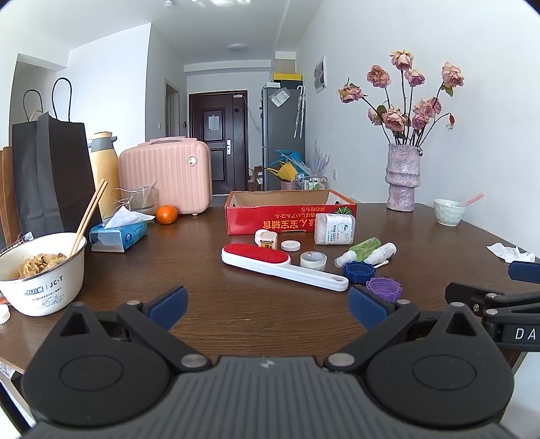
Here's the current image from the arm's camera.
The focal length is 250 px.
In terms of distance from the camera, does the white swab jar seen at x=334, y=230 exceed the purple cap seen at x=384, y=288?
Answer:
yes
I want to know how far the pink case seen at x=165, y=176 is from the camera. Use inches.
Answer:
About 28.6 inches.
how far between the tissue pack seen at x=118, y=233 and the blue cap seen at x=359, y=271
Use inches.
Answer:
approx 19.4 inches
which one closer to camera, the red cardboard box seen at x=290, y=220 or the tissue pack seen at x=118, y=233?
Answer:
The tissue pack is nearer the lens.
